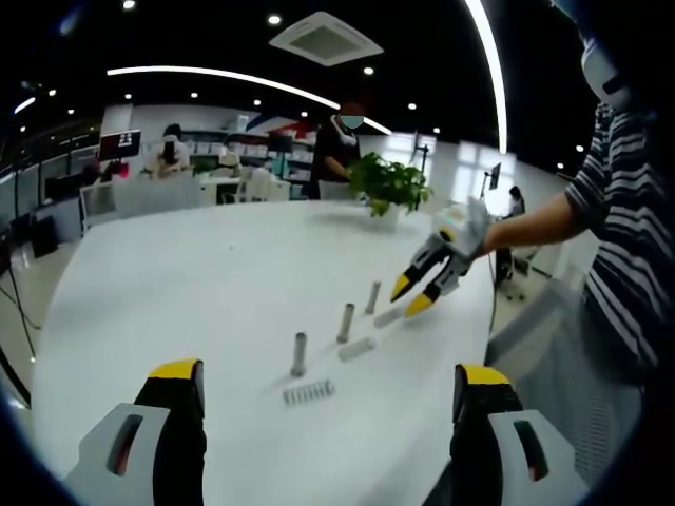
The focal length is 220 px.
the potted plant at (389, 185) distance from lens ... 87 cm
point (222, 171) camera distance ... 289 cm
proximity winner point (184, 356) vs point (148, 225) ... Point (184, 356)
point (370, 384) or point (332, 191) farther away ... Point (332, 191)
point (214, 201) vs point (445, 281) farther ... Point (214, 201)
range point (222, 171) to the potted plant at (389, 185) ... 299 cm
point (370, 384) / point (214, 201) distance ... 284 cm
